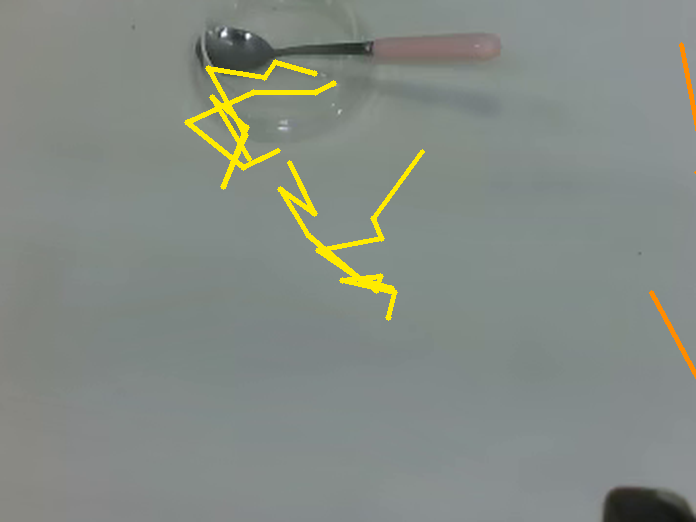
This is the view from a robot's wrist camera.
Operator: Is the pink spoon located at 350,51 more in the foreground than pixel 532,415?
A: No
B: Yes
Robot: A
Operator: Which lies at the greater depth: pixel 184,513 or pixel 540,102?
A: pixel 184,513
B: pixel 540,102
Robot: B
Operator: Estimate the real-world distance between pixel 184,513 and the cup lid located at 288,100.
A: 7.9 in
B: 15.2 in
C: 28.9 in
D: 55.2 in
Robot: A
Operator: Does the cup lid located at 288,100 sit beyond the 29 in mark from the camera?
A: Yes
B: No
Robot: B
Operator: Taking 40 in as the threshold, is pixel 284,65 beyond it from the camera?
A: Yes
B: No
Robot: B
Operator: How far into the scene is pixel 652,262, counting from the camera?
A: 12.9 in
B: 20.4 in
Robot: B
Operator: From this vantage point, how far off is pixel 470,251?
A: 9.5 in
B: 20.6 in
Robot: B
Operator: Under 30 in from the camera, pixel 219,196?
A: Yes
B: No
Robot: A
